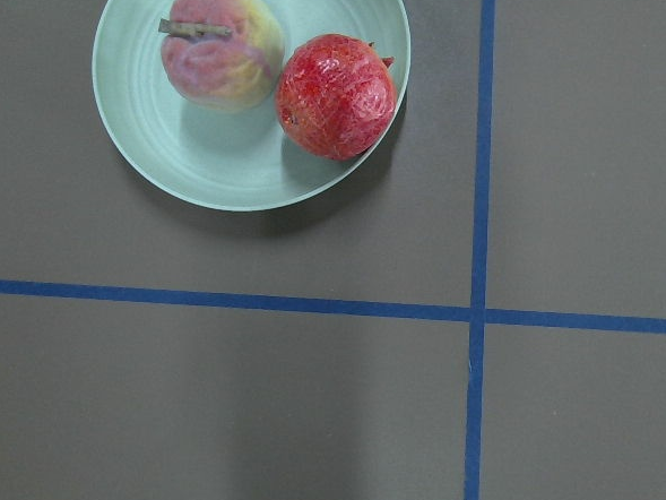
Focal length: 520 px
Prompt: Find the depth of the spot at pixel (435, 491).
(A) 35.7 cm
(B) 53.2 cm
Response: A

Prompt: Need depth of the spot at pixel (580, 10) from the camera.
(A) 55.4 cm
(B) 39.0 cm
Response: B

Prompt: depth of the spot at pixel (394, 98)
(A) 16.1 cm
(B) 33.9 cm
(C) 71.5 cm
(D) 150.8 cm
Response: B

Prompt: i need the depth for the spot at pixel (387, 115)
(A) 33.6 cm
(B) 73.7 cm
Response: A

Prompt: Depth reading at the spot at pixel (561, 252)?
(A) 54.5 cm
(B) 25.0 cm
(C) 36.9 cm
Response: C

